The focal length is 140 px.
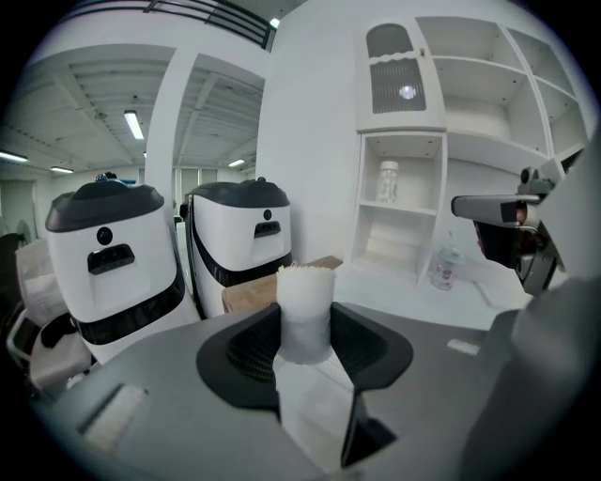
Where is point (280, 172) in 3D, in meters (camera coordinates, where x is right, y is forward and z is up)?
(-0.177, 1.073, 0.519)

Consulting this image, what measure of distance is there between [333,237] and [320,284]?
0.775 metres

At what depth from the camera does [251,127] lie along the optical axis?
251.3 cm

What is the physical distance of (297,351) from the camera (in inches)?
3.29

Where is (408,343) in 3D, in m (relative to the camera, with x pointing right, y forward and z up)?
(0.043, 0.041, -0.043)

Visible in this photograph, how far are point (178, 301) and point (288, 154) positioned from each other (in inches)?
44.08

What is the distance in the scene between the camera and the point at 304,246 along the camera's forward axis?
101.9 cm

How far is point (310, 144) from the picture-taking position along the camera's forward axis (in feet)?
2.754

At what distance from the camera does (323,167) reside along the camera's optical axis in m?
0.810

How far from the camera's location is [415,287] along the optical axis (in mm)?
392

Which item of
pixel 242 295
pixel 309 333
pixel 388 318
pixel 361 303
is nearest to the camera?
pixel 388 318

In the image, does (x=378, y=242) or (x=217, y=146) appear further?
(x=217, y=146)

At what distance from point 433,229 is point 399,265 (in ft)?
0.726

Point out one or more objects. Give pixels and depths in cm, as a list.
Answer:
- cylinder (306, 304): 8.5 cm

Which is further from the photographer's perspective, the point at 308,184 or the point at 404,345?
the point at 308,184

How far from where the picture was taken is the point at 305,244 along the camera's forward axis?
100.9 centimetres

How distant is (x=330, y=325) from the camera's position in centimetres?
8.9

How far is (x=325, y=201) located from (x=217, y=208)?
1.944 ft
